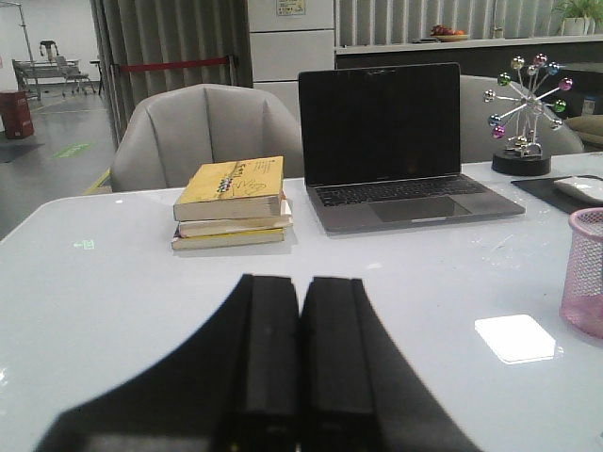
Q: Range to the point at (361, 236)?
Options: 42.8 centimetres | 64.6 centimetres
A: 64.6 centimetres
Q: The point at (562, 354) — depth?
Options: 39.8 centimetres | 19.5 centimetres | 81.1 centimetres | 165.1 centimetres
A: 39.8 centimetres
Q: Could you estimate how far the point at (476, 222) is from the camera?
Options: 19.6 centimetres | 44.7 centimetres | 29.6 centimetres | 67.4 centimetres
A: 67.4 centimetres
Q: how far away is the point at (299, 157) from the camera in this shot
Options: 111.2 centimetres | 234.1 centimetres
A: 111.2 centimetres
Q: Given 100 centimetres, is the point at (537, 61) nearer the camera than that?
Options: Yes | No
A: Yes
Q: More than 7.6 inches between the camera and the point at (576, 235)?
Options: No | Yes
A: Yes
